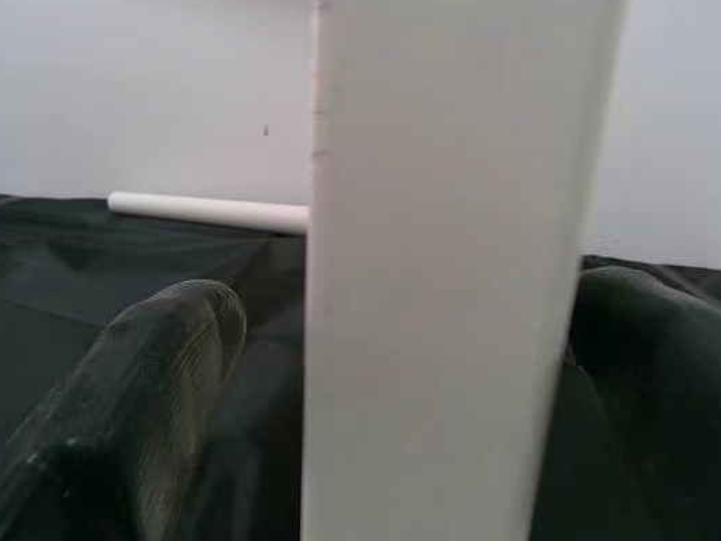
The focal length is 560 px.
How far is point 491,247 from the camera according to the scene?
71mm

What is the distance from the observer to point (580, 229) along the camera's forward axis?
0.071m

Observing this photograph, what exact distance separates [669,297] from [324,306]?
0.049 m

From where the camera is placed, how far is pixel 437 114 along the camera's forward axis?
2.66 inches

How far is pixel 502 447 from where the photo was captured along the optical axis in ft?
0.260

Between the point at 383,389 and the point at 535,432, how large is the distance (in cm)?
2.2

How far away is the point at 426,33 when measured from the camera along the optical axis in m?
0.064

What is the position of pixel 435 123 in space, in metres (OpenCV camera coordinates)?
(0.009, -0.018, 0.068)

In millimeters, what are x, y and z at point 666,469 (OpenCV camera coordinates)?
(39, 25, 72)

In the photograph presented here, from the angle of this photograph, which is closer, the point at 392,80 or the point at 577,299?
the point at 392,80

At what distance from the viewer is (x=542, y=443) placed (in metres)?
0.081

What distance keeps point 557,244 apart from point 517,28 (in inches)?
1.04

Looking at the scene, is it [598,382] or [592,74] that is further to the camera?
[598,382]

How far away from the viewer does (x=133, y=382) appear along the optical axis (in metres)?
0.063

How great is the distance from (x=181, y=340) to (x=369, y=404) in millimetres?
28

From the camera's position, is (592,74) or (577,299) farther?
(577,299)

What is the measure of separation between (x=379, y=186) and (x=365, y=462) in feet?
0.139

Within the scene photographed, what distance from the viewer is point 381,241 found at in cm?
7.2

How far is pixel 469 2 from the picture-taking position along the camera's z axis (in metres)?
0.063

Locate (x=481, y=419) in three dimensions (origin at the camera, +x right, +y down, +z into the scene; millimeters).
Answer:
(17, 21, 79)

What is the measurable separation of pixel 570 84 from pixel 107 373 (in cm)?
6.4
